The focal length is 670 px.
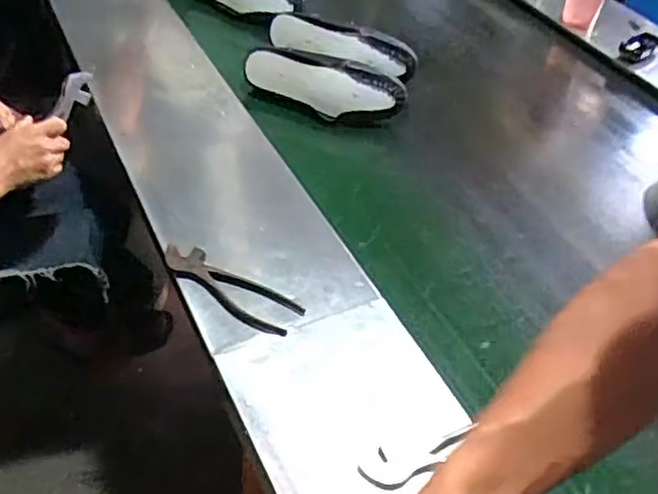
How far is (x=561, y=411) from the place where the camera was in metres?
0.38

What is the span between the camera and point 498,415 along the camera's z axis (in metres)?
0.38

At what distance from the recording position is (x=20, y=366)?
1.39 m

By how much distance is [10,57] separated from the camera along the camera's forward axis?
1596mm

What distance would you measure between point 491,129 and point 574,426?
1.10 meters

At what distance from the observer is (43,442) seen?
140.9 cm

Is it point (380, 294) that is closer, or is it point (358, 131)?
point (380, 294)

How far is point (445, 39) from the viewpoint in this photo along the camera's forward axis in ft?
4.69

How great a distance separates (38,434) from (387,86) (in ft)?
3.33

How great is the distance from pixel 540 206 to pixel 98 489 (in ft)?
3.57

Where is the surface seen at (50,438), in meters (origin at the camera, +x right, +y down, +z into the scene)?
(-0.592, 0.407, 1.415)

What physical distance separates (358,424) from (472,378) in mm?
149

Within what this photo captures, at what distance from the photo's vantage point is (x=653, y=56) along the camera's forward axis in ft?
4.45

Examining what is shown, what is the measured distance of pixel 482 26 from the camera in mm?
1456

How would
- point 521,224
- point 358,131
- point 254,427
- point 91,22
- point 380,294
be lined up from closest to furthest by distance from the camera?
point 254,427 → point 380,294 → point 521,224 → point 358,131 → point 91,22

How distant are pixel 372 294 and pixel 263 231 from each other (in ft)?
0.59

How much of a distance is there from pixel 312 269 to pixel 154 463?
866 mm

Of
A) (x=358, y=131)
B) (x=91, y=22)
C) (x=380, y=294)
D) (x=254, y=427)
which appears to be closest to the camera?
(x=254, y=427)

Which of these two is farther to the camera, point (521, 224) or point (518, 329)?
point (521, 224)

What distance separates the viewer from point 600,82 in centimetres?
143.2

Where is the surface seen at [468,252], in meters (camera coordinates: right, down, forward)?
(0.206, 0.008, 0.983)

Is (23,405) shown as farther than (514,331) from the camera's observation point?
Yes

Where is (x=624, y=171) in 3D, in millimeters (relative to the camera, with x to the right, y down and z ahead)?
(508, -130, 1145)
